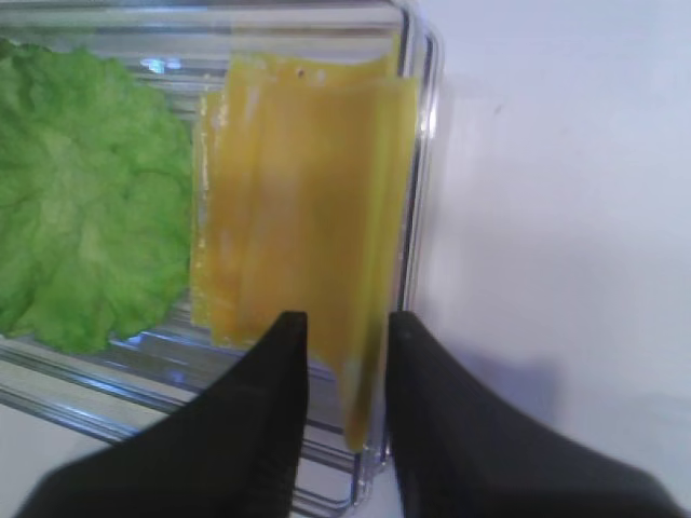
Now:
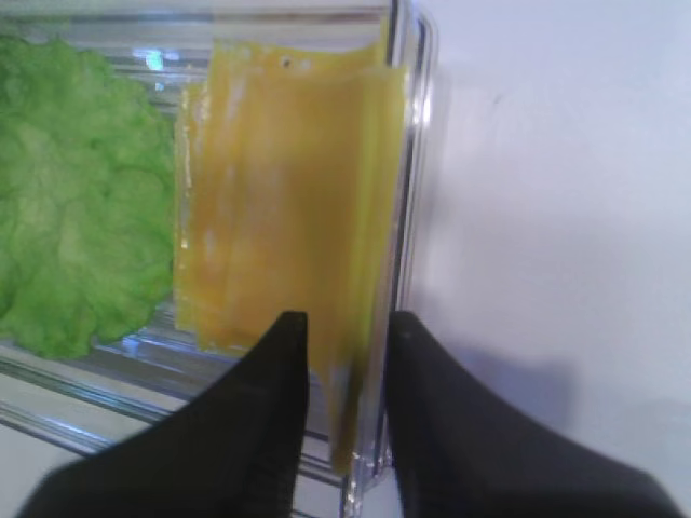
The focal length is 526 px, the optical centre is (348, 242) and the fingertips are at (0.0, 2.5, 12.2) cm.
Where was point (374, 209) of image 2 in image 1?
[386, 210]
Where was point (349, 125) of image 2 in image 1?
[362, 132]
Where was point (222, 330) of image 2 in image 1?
[237, 326]
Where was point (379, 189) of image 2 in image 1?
[390, 193]
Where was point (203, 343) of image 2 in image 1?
[218, 338]
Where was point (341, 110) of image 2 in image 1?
[354, 118]
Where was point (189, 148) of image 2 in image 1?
[207, 153]
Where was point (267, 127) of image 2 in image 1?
[282, 134]
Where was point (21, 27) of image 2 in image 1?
[45, 37]
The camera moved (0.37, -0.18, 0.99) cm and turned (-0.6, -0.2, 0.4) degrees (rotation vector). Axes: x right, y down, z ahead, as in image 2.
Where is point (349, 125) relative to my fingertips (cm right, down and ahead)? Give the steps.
Match in image 1: (362, 132)
Lens distortion: small
With the camera's turn undone = (362, 132) rotated by (0.6, 0.2, -0.4) degrees = (363, 126)
Shift in x = 363 - 349 = 14 px
Pixels from centre = 363 - 348 = 15 px
Depth = (focal length * move right - pixels from centre * move ahead) / shift = (526 * 0.37 - 15 * 0.99) / 14 = (194.62 - 14.85) / 14 = 179.77 / 14 = 12.8 cm
Right of the camera = (x - centre x) * depth / focal length = (349 - 348) * 12.8 / 526 = 0.0 cm
Down from the camera = (y - centre y) * depth / focal length = (125 - 242) * 12.8 / 526 = -2.8 cm
From the fingertips = (right, down, depth) - fingertips = (0.0, -2.8, 12.8) - (0.0, 2.5, 12.2) = (0.0, -5.3, 0.6) cm
Would closing now pinch that exact spot? no
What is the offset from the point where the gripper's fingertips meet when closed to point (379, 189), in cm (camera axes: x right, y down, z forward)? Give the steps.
Match in image 1: (390, 193)
Lens distortion: small
With the camera's turn undone = (390, 193) rotated by (0.6, 0.2, -0.4) degrees = (392, 187)
Shift in x = 392 - 379 = 13 px
Pixels from centre = 392 - 348 = 44 px
Depth = (focal length * move right - pixels from centre * move ahead) / shift = (526 * 0.37 - 44 * 0.99) / 13 = (194.62 - 43.56) / 13 = 151.06 / 13 = 11.6 cm
Right of the camera = (x - centre x) * depth / focal length = (379 - 348) * 11.6 / 526 = 0.7 cm
Down from the camera = (y - centre y) * depth / focal length = (189 - 242) * 11.6 / 526 = -1.2 cm
From the fingertips = (right, down, depth) - fingertips = (0.7, -1.2, 11.6) - (0.0, 2.5, 12.2) = (0.7, -3.7, -0.6) cm
Would closing now pinch that exact spot? no
